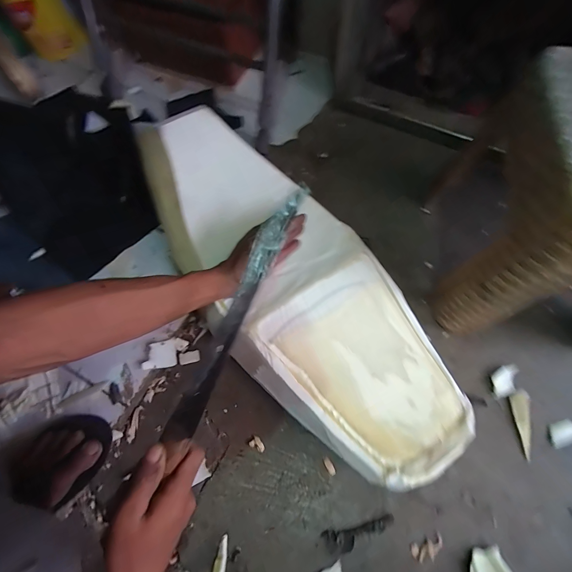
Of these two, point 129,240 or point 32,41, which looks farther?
point 32,41

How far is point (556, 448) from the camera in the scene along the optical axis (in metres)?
0.473

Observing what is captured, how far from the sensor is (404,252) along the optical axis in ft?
2.040

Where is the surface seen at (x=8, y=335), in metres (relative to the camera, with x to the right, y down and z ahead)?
(-0.248, 0.044, 0.278)

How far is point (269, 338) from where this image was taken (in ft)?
1.431

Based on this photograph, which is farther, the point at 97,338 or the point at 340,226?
the point at 340,226

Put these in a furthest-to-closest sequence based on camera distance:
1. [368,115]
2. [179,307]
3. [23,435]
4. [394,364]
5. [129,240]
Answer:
[368,115] → [129,240] → [23,435] → [394,364] → [179,307]

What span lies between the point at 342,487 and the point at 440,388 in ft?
0.687

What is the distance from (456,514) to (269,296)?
41.0 cm

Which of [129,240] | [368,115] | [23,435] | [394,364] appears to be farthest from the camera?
[368,115]

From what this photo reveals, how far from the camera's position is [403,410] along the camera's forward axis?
41.4cm

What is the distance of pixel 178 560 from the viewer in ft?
1.461

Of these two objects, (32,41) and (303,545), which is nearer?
(303,545)

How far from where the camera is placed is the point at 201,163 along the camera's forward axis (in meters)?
0.529

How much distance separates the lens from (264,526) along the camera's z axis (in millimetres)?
453

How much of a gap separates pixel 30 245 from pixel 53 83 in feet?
1.539

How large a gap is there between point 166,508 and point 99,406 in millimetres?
277

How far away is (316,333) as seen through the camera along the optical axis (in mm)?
442

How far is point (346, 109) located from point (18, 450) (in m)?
0.865

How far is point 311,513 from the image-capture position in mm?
459

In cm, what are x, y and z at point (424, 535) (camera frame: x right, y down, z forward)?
(19.6, 35.4, 44.2)

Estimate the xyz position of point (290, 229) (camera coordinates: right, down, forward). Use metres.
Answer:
(0.007, -0.090, 0.500)

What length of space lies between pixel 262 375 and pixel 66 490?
1.036ft
